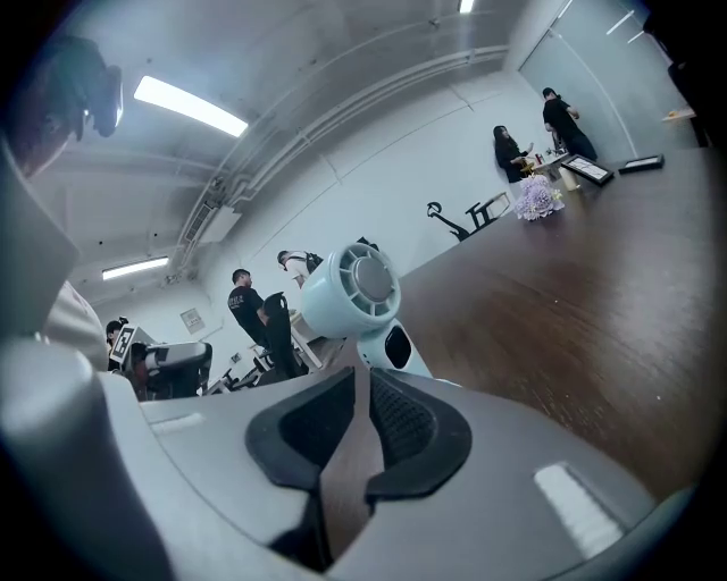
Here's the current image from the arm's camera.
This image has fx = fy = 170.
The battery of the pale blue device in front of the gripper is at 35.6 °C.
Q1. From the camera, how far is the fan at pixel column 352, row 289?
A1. 0.10 m

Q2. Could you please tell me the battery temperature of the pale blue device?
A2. It is 35.6 °C.

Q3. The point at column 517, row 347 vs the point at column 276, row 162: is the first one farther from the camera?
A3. no

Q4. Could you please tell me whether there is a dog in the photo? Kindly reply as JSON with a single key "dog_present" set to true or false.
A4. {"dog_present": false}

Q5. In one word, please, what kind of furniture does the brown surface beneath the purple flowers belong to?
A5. Table

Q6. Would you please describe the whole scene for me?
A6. A gripper with black fingers points towards a pale blue handheld fan, with a bunch of purple flowers and some dark-framed items further away. Several people stand in the background near white walls, under bright ceiling lights. The view is tilted and has a strong fisheye curve.

